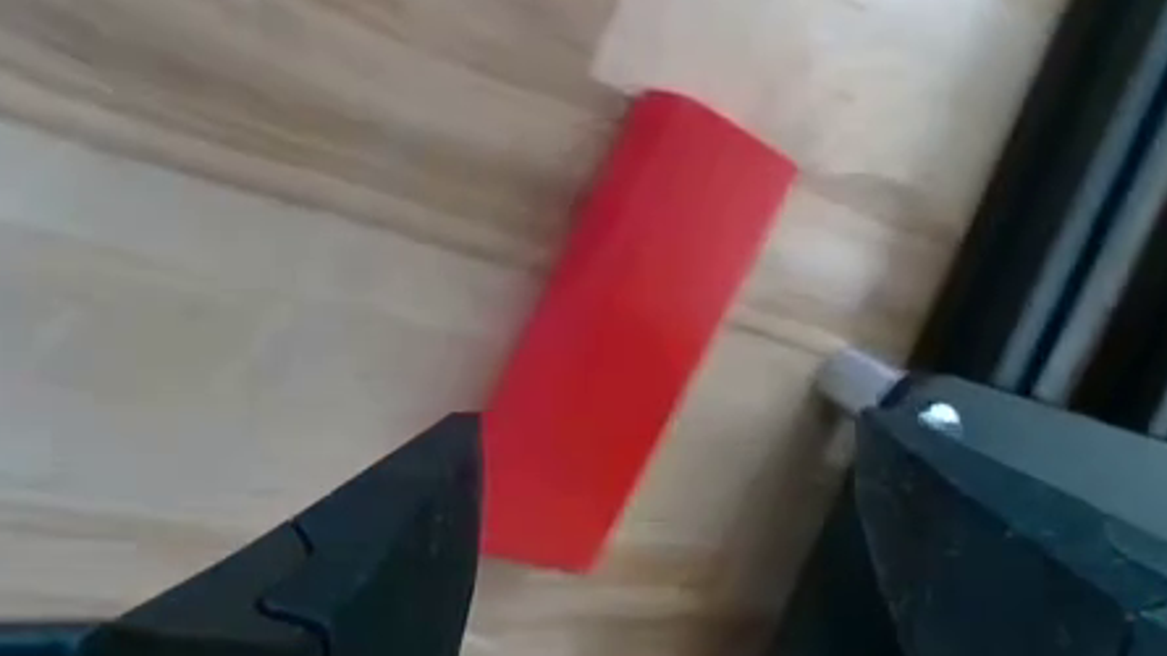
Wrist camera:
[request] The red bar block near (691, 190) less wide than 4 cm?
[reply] Yes.
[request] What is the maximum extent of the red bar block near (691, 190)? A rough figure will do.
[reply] Best guess, 8 cm.
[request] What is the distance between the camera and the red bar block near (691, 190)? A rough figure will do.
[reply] I'd say 13 cm.
